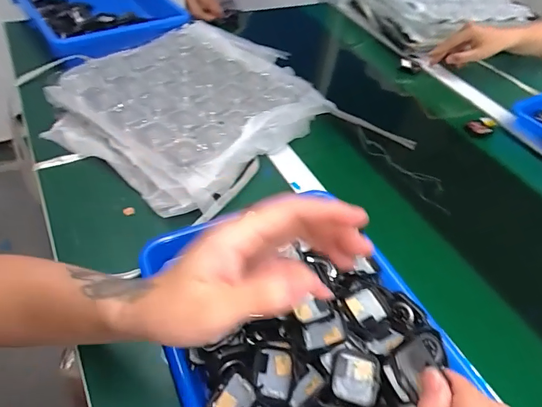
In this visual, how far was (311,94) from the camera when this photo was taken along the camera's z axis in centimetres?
60.6

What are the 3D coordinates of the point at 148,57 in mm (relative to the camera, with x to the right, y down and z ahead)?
(-198, -235, 636)

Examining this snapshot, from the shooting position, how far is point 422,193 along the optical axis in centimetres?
56.9

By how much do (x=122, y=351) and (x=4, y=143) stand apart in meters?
1.291

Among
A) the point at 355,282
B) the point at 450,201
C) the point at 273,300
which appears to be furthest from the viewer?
the point at 450,201

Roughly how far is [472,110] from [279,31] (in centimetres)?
48.6

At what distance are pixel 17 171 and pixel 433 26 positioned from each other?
140.6 centimetres

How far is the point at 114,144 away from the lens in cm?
52.0

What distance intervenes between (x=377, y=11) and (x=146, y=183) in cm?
74.3

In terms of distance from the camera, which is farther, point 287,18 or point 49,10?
point 287,18

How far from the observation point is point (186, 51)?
2.220ft

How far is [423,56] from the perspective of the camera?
0.805 m

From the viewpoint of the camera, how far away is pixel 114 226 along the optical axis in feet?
1.626

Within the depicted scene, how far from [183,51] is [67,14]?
0.947 ft

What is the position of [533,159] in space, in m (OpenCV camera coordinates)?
(0.445, -0.074, 0.669)

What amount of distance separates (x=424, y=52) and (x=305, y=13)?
0.355 m

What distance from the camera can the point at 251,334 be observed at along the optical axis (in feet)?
1.216

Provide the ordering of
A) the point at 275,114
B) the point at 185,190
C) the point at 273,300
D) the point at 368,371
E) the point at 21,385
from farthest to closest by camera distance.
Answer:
1. the point at 21,385
2. the point at 275,114
3. the point at 185,190
4. the point at 368,371
5. the point at 273,300

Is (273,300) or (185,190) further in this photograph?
(185,190)

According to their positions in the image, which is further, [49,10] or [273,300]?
[49,10]

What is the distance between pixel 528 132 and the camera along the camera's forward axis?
0.663m

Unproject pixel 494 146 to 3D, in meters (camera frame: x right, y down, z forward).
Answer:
(0.385, -0.099, 0.680)

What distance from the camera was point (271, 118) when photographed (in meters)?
0.535
